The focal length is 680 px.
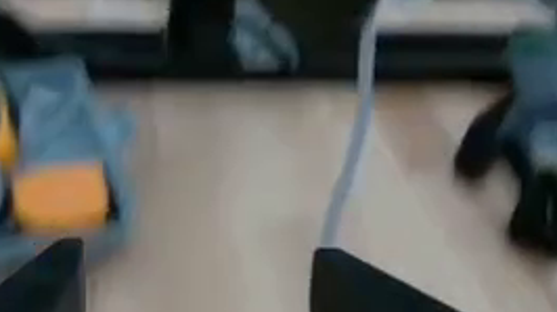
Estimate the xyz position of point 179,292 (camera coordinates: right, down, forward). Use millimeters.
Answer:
(-58, 78, 386)

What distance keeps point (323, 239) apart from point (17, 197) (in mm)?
192

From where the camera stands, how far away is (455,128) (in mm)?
576

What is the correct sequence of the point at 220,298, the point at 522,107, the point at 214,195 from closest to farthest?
the point at 220,298 → the point at 214,195 → the point at 522,107

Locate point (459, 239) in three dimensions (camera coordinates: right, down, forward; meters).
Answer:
(0.113, 0.054, 0.468)

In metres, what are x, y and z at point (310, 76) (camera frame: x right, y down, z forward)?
(0.024, -0.067, 0.593)

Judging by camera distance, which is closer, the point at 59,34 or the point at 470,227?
the point at 470,227

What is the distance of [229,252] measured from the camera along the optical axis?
0.420 m

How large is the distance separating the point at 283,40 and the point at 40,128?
0.223 m

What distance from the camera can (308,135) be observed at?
0.535m

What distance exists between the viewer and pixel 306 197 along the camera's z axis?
475mm

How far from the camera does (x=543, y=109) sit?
57.0cm

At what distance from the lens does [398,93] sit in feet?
1.997

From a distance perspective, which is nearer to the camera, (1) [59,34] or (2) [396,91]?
(1) [59,34]

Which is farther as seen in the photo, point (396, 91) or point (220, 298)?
point (396, 91)

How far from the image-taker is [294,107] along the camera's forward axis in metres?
0.565

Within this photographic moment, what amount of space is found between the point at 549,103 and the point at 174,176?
0.299 metres

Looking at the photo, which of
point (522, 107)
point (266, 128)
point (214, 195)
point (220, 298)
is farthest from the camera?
point (522, 107)

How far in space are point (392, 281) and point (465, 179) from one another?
443 mm

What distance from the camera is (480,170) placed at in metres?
0.526

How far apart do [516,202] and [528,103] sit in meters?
0.105

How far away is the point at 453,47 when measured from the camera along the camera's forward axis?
659 mm
